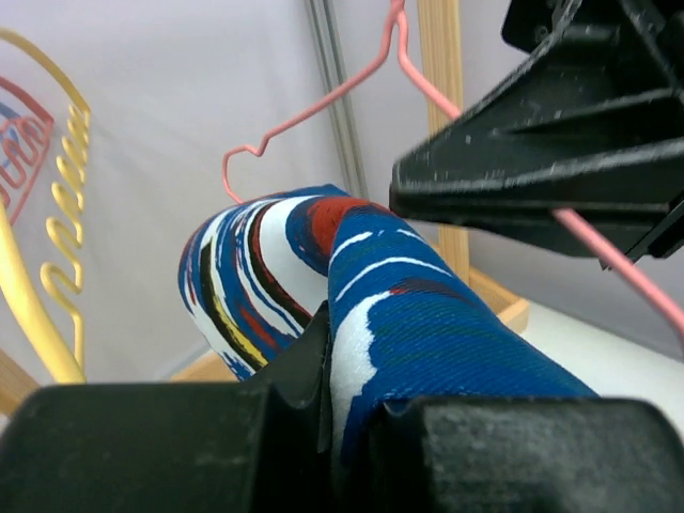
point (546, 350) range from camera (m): 0.565
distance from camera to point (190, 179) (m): 0.606
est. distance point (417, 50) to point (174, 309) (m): 0.512
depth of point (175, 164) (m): 0.583
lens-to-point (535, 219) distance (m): 0.121
